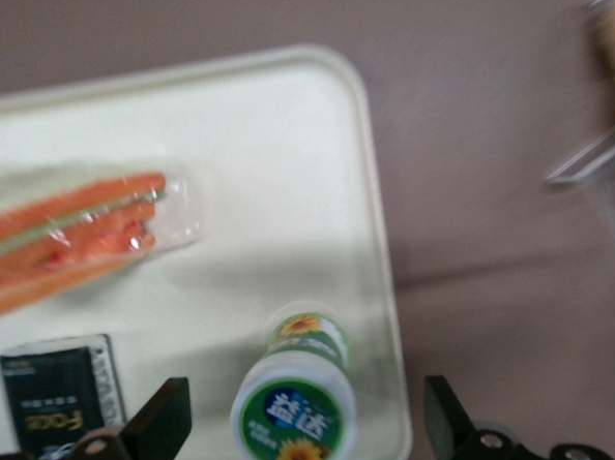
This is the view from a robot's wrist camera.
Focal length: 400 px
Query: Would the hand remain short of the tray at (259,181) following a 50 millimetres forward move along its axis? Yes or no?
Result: Yes
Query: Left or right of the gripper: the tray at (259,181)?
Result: Left
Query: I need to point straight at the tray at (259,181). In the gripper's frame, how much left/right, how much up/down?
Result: 37 millimetres to the left / 79 millimetres up
